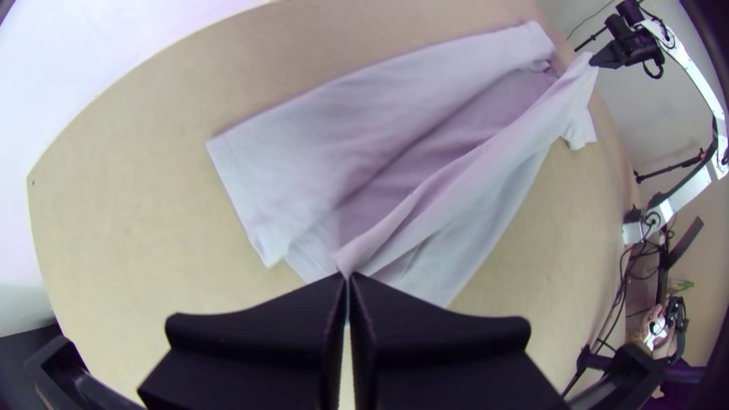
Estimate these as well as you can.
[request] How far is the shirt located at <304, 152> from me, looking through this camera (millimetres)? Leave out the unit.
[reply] 228
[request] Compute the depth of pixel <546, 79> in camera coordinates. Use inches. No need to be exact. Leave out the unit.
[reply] 13
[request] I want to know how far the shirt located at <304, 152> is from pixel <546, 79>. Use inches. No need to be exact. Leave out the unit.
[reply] 17
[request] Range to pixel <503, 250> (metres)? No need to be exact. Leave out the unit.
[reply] 0.26
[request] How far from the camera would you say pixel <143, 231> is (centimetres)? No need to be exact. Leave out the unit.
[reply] 19
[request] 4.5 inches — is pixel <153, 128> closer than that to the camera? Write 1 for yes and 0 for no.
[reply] 0
